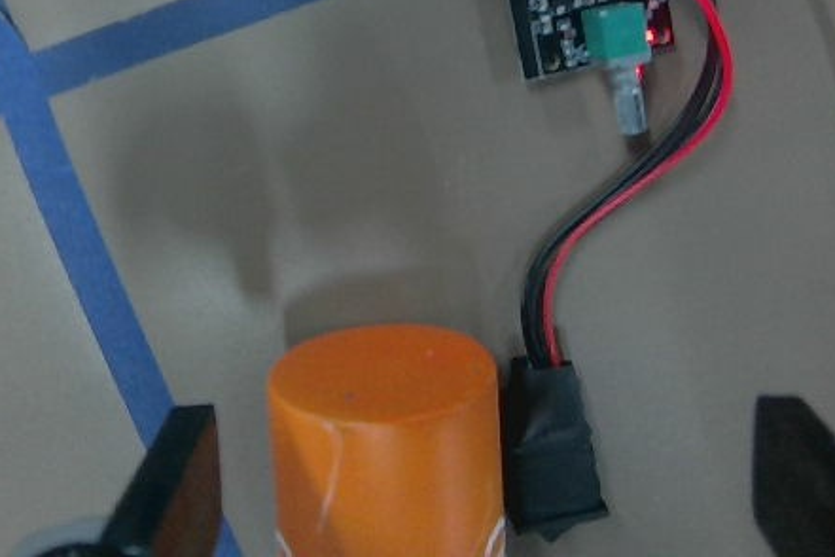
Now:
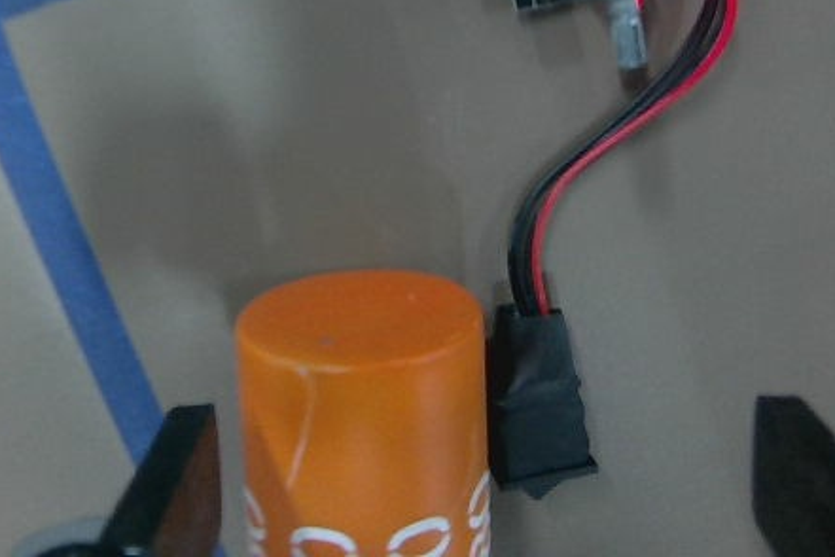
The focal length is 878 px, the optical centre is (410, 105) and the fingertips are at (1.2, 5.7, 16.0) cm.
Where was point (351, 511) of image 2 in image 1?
out of view
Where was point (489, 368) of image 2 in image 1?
[504, 417]
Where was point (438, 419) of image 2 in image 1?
[456, 470]
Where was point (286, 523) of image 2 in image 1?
out of view
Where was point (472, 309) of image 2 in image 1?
[487, 364]
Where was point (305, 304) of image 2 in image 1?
[331, 357]
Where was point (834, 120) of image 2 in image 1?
[830, 180]
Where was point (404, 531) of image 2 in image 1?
out of view
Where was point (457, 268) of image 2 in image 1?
[472, 322]
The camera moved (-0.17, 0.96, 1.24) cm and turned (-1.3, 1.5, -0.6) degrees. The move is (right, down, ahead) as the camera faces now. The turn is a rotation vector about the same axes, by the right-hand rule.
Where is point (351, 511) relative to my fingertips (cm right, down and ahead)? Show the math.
Same point in image 1: out of view, so can't triangulate
Depth ≈ 14.7 cm
Right of the camera = (x − centre x) × depth ÷ focal length = (351 − 410) × 14.7 ÷ 878 = -1.0 cm
Down from the camera = (y − centre y) × depth ÷ focal length = (511 − 105) × 14.7 ÷ 878 = 6.8 cm
From the fingertips = (right, down, depth) − fingertips = (-1.0, 6.8, 14.7) − (1.2, 5.7, 16.0) = (-2.2, 1.1, -1.3) cm
Would the fingertips close on that exact spot? maybe
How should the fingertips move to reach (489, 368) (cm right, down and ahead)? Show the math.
Same point in image 1: (504, 417)
Lens distortion: small
With the camera's turn undone = (504, 417) rotated by (1.3, -1.5, 0.6) degrees = (477, 395)
Shift in y = 395 − 368 = 27 px
Pixels from centre = 395 − 105 = 290 px
Depth = (focal length × move down − pixels from centre × move ahead) ÷ shift = (878 × 0.96 − 290 × 1.24) ÷ 27 = (842.88 − 359.6) ÷ 27 = 483.28 ÷ 27 = 17.9 cm
Right of the camera = (x − centre x) × depth ÷ focal length = (489 − 410) × 17.9 ÷ 878 = 1.6 cm
Down from the camera = (y − centre y) × depth ÷ focal length = (368 − 105) × 17.9 ÷ 878 = 5.4 cm
From the fingertips = (right, down, depth) − fingertips = (1.6, 5.4, 17.9) − (1.2, 5.7, 16.0) = (0.4, -0.3, 1.9) cm
Would the fingertips close on that exact spot? no
